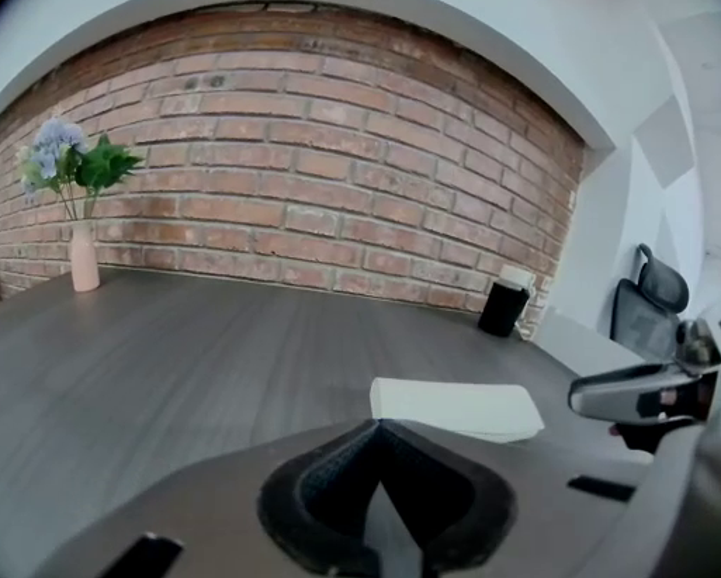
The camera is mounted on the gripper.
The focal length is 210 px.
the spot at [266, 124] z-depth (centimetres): 37
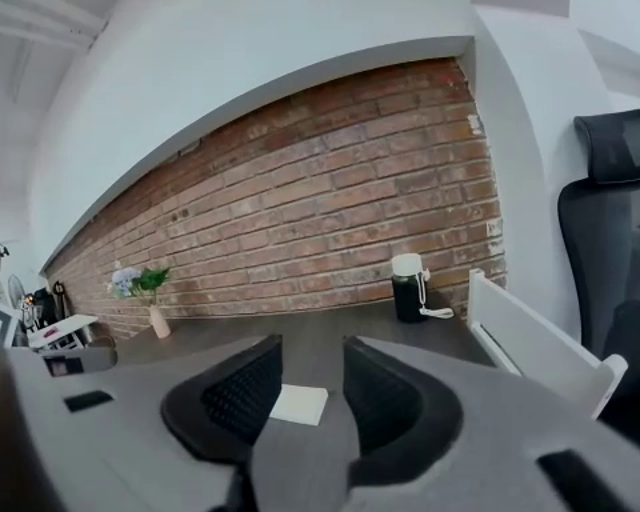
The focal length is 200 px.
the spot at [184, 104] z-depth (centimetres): 44
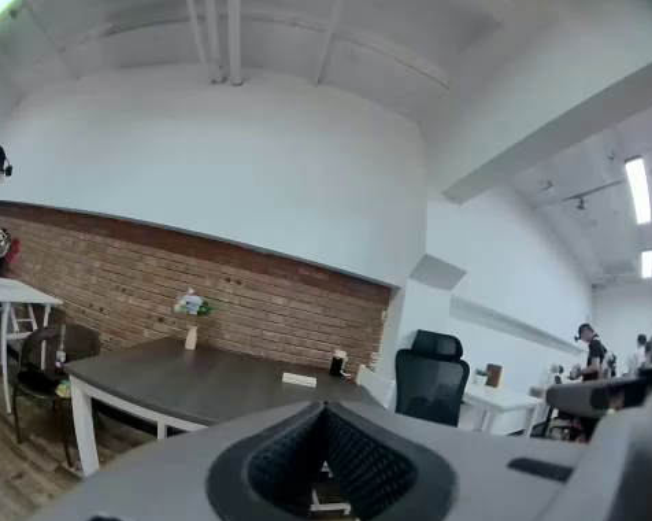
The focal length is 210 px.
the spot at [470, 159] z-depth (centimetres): 118
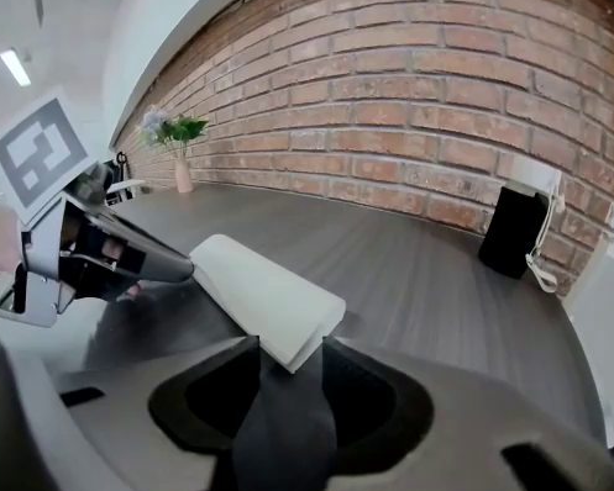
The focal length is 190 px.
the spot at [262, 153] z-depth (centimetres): 54
